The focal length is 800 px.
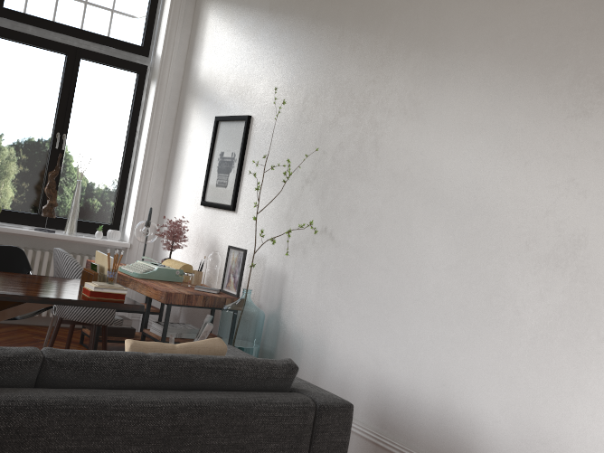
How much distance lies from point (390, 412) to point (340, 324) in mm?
763

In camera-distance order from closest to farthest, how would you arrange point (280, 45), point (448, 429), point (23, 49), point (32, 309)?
point (448, 429) < point (32, 309) < point (280, 45) < point (23, 49)

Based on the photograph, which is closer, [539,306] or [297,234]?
[539,306]

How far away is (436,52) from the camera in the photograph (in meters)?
4.84

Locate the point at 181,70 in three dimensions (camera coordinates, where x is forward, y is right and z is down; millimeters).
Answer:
(8086, -1197, -1551)

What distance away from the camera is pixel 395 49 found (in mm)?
5196

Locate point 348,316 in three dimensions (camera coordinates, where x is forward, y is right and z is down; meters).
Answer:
(5.23, 0.31, 0.58)

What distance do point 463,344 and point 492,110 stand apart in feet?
4.24

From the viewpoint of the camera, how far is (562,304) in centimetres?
378

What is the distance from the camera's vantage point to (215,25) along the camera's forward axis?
25.0ft

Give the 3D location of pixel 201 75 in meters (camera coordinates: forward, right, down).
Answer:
(7.74, -0.96, -1.44)

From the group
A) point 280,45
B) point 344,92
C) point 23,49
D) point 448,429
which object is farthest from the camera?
point 23,49

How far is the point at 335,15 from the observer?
5.86 m

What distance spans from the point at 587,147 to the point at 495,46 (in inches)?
36.9

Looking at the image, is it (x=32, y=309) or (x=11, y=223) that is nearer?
(x=32, y=309)

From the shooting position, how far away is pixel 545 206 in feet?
13.0

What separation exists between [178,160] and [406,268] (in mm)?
3709

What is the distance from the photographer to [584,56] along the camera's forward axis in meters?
3.87

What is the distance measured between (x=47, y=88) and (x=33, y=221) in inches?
49.7

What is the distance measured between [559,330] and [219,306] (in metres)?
2.89

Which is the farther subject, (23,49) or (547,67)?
(23,49)

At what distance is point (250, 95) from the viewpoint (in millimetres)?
6834

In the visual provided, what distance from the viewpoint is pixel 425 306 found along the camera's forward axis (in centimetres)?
461
